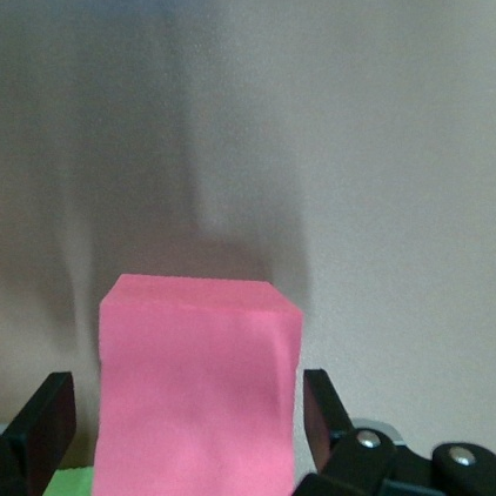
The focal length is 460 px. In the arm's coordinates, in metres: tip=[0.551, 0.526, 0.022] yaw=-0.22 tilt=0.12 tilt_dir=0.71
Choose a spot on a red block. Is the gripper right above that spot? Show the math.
Red block: at (196, 384)
Where the gripper would land: (189, 381)
Offset right in the picture ~ 0.001 m
Offset up in the picture ~ 0.014 m
Picture right, in the arm's axes = (cos(yaw), sin(yaw)) = (cos(-0.22), sin(-0.22)) = (0.976, -0.218)
Picture up, in the arm's axes = (-sin(yaw), cos(yaw)) = (0.218, 0.976)
Move = offset right * picture right + offset up * picture up = 0.001 * (0.976, -0.218) + 0.014 * (0.218, 0.976) = (0.004, 0.013) m
New position = tip + move = (0.551, 0.526) + (0.004, 0.013) = (0.555, 0.539) m
Distance to move = sqrt(0.004**2 + 0.013**2) = 0.014 m
Lined up (within 0.02 m)? 0.014 < 0.02, so yes
